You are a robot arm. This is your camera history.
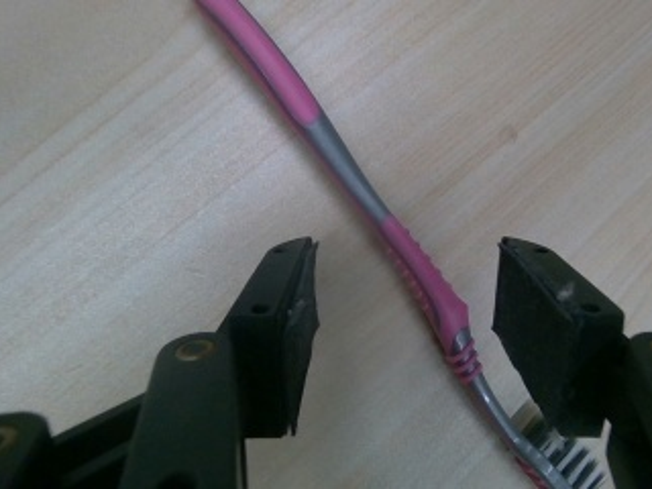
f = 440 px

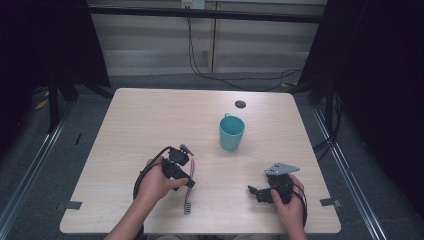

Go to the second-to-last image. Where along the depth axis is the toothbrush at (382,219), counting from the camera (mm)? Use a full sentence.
The distance from the camera to the toothbrush at (382,219) comes out to 120 millimeters.
